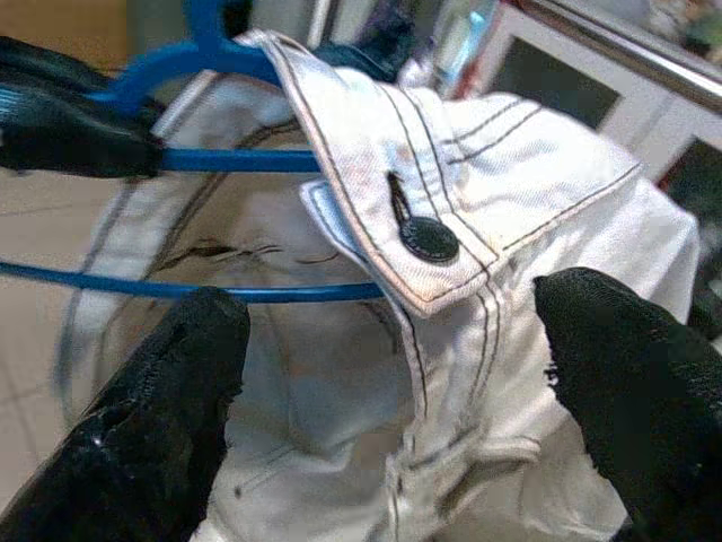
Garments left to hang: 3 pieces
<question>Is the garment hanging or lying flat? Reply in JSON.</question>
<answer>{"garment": "hanging"}</answer>
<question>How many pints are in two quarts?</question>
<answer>There are four pints in two quarts.</answer>
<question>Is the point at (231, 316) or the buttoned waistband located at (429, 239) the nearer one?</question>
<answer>the point at (231, 316)</answer>
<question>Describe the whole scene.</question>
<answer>A white garment with dark seams hangs from a blue hanger in the middle of the view, with black gripper fingers close by. Behind it are a pale tiled floor on the left and white-framed cabinet doors with dark panels at the upper right.</answer>
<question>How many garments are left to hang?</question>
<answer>3 pieces</answer>
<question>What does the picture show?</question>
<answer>A white garment with dark stitching and a black button hangs on a blue hanger, with black gripper fingers around it.</answer>
